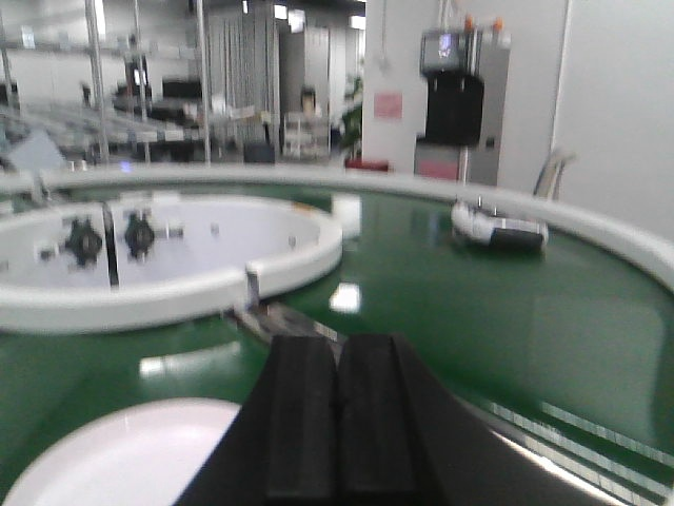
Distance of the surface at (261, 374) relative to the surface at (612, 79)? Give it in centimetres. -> Roughly 315.5 cm.
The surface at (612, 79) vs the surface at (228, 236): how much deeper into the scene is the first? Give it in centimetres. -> Roughly 164.1 cm.
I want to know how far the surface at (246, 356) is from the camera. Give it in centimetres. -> Roughly 54.7 cm.
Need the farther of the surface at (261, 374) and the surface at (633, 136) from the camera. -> The surface at (633, 136).
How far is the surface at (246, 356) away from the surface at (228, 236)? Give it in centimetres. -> Roughly 60.3 cm.
